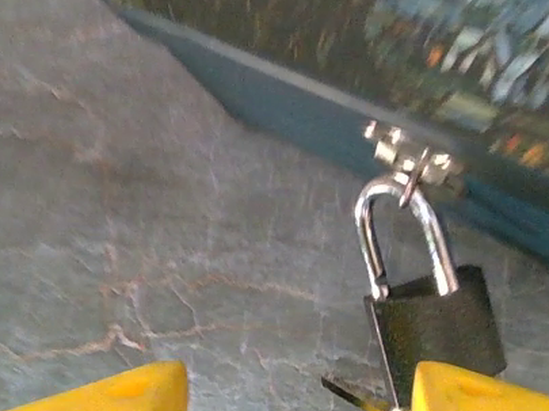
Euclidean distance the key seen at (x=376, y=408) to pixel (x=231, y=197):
8.0 cm
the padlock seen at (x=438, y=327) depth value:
12.6 cm
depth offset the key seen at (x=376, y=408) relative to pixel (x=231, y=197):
-3.4 cm
